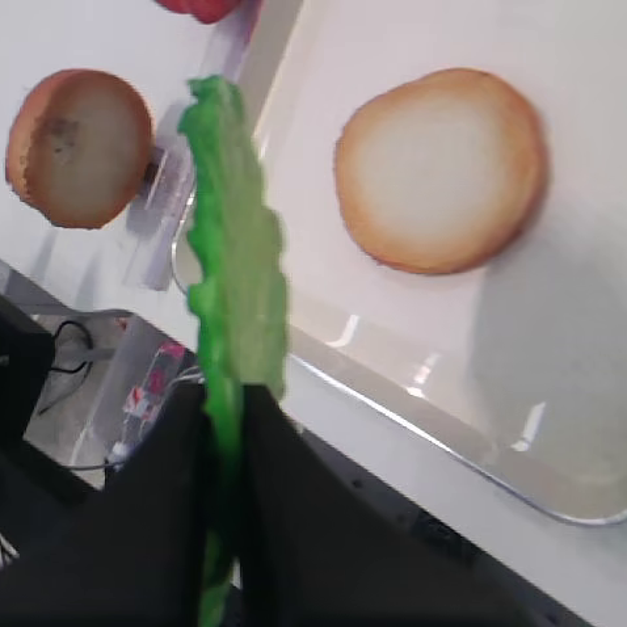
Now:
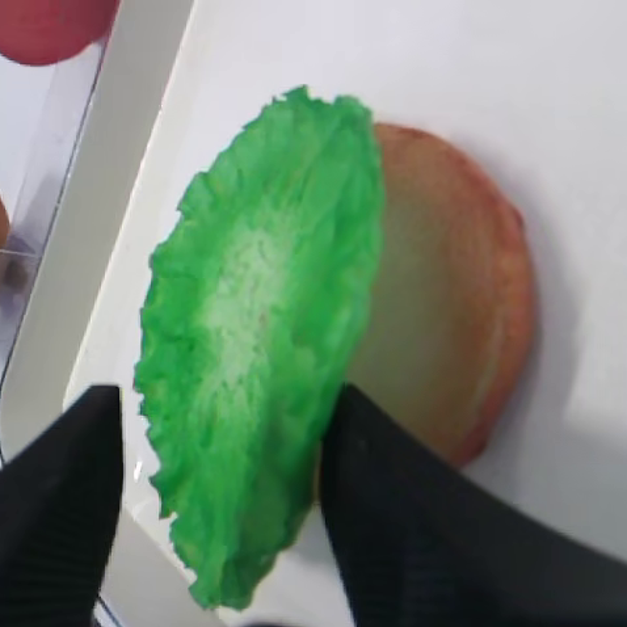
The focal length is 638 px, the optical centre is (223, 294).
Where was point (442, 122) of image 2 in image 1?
[492, 68]
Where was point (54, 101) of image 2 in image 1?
[180, 47]
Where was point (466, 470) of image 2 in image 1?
[503, 250]
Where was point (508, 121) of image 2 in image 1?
[529, 68]
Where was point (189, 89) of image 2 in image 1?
[309, 43]
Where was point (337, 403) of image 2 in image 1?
on the gripper
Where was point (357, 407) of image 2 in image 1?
on the gripper
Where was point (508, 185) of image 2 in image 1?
[529, 102]
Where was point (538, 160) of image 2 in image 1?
[545, 89]
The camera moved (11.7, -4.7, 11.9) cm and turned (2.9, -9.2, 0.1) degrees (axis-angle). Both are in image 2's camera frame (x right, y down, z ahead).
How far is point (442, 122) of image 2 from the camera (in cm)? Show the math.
Same point in image 1: (492, 68)
Lens distortion: small
With the camera's turn undone = (492, 68) rotated by (-2.9, 9.2, -0.1) degrees = (616, 86)
Disparity in x = 616 - 442 = 174 px
Pixels from centre = 616 - 223 = 393 px
Depth = (focal length * move right - pixels from centre * move ahead) / disparity = (638 * 11.7 - 393 * 11.9) / 174 = (7464.6 - 4676.7) / 174 = 2787.9 / 174 = 16.0 cm
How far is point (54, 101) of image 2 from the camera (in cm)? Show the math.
Same point in image 1: (180, 47)
Lens distortion: small
With the camera's turn undone = (180, 47) rotated by (-2.9, 9.2, -0.1) degrees = (282, 83)
Disparity in x = 282 - 54 = 228 px
Pixels from centre = 282 - 223 = 59 px
Depth = (focal length * move right - pixels from centre * move ahead) / disparity = (638 * 11.7 - 59 * 11.9) / 228 = (7464.6 - 702.1) / 228 = 6762.5 / 228 = 29.7 cm
